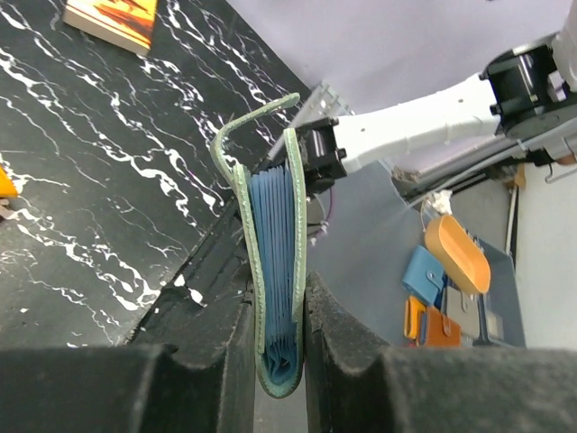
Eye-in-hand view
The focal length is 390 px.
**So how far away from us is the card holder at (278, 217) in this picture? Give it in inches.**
4.5 in, roughly.

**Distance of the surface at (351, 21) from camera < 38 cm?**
No.

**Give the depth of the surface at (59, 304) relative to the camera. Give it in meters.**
Depth: 0.395 m.

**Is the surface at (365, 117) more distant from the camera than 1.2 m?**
No.

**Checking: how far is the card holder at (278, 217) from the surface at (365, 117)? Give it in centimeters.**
41.7 cm

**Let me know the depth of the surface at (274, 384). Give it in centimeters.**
Close to 11.2 cm.

